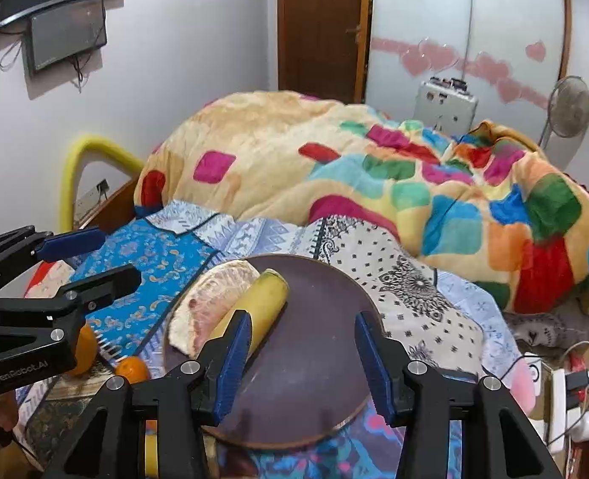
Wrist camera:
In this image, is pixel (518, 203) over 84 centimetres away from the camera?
No.
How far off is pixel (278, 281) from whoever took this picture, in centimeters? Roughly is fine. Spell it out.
Twenty-four centimetres.
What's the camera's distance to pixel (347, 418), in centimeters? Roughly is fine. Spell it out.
Fifteen centimetres.
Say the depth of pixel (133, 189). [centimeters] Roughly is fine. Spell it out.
Sixty-five centimetres.
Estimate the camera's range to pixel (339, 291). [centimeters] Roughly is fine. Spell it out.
Twenty-five centimetres.
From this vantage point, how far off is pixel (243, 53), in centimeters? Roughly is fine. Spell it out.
One hundred eighty-three centimetres.
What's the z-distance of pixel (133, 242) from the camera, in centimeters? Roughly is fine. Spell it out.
Thirty-three centimetres.
